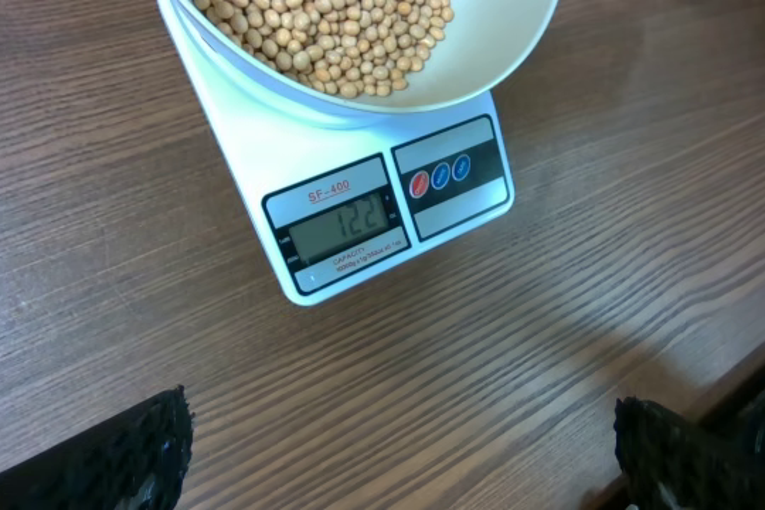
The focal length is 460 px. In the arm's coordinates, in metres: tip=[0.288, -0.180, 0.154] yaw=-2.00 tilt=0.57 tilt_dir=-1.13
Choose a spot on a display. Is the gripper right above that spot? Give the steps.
Display: at (343, 227)
Going straight down, the gripper lands at: (294, 308)
Gap right in the picture ≈ 0.023 m
Gap up in the picture ≈ 0.044 m
Picture right, in the arm's axes = (cos(yaw), sin(yaw)) = (cos(-2.00), sin(-2.00)) = (-0.416, -0.909)
Picture up, in the arm's axes = (-sin(yaw), cos(yaw)) = (0.909, -0.416)
Move = gap right × picture right + gap up × picture up = 0.023 × (-0.416, -0.909) + 0.044 × (0.909, -0.416) = (0.030, -0.039) m
Target = tip + move = (0.288, -0.180) + (0.030, -0.039) = (0.318, -0.219) m
Length of the move = √(0.030² + (-0.039)²) = 0.049 m
Lined up (within 0.02 m)? 0.049 ≥ 0.02, so no
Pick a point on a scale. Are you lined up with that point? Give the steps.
Scale: at (361, 193)
Going straight down, the gripper lands at: (294, 308)
Gap right in the picture ≈ 0.032 m
Gap up in the picture ≈ 0.063 m
Picture right, in the arm's axes = (cos(yaw), sin(yaw)) = (cos(-2.00), sin(-2.00)) = (-0.416, -0.909)
Picture up, in the arm's axes = (-sin(yaw), cos(yaw)) = (0.909, -0.416)
Move = gap right × picture right + gap up × picture up = 0.032 × (-0.416, -0.909) + 0.063 × (0.909, -0.416) = (0.044, -0.055) m
Target = tip + move = (0.288, -0.180) + (0.044, -0.055) = (0.332, -0.235) m
Length of the move = √(0.044² + (-0.055)²) = 0.070 m
Lined up (within 0.02 m)? 0.070 ≥ 0.02, so no
